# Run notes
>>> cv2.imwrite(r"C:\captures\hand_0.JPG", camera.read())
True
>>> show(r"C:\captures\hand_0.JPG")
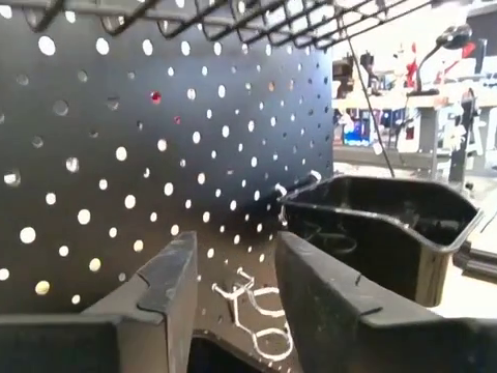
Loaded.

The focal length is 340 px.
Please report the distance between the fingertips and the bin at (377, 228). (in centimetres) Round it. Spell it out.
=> Twelve centimetres.
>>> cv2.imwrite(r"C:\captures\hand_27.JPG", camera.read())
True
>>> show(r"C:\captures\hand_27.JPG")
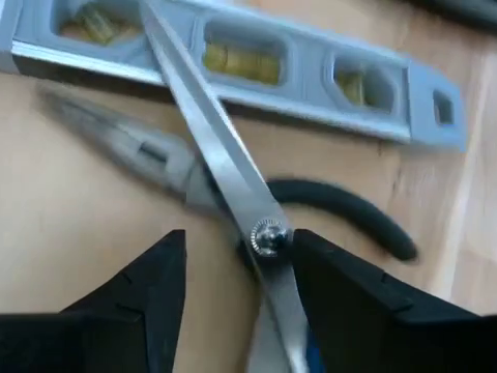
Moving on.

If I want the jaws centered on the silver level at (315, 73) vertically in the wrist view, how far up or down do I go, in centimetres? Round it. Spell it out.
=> Five centimetres up.
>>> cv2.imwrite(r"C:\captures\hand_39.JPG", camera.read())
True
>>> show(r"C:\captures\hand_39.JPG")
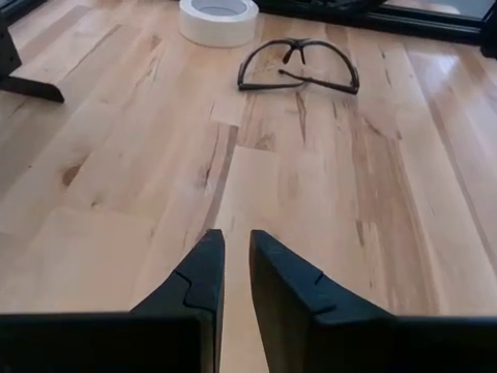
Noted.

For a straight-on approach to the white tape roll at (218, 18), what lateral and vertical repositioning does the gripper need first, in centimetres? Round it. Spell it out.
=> Zero centimetres to the left, then twelve centimetres up.
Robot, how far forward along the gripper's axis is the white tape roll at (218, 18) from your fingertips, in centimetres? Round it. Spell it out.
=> Forty-one centimetres.
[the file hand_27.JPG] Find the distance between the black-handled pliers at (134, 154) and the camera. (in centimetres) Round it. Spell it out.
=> Eleven centimetres.
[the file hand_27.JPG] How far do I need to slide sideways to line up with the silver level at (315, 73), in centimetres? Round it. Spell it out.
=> Three centimetres to the right.
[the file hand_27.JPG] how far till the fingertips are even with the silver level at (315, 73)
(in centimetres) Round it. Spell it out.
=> Five centimetres.
